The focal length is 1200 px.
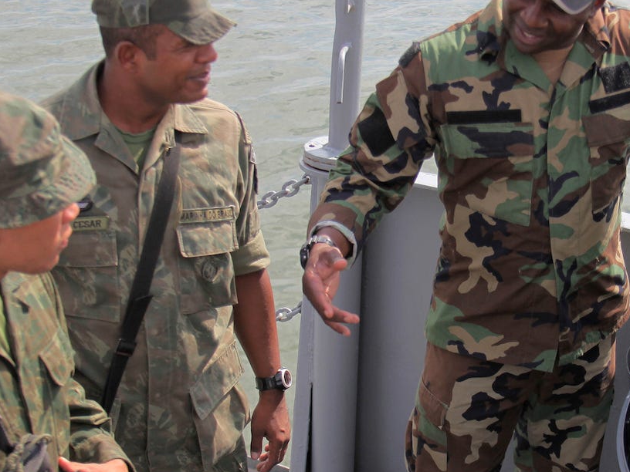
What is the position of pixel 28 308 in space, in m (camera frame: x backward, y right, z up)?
(-2.18, -0.50, -0.13)

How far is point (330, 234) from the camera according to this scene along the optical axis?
2758mm

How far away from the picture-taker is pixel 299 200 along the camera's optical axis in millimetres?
9529

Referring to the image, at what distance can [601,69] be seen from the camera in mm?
2776

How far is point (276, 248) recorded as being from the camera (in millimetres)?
8487

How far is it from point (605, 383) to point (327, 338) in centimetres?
94

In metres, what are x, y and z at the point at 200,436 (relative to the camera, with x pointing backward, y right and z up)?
(-2.82, -0.26, -0.47)

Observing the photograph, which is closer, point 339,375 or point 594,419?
point 594,419

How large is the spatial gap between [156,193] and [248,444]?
2.50 metres

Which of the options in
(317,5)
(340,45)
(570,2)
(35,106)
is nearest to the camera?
(35,106)

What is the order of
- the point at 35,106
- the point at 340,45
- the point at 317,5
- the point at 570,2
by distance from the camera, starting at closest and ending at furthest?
the point at 35,106, the point at 570,2, the point at 340,45, the point at 317,5

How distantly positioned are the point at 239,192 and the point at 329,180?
0.71ft

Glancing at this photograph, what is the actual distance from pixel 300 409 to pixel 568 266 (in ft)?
4.10

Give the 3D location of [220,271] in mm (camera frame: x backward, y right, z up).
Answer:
(-2797, -213, -83)

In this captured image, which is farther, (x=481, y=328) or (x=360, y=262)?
(x=360, y=262)

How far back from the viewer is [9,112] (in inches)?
76.3

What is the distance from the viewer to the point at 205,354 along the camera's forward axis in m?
2.81

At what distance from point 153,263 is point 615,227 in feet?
3.63

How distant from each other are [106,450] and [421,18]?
10267 mm

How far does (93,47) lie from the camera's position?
1226 cm

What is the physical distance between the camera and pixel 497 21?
2.78 m

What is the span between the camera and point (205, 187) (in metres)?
2.75

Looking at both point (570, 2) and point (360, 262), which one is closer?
point (570, 2)
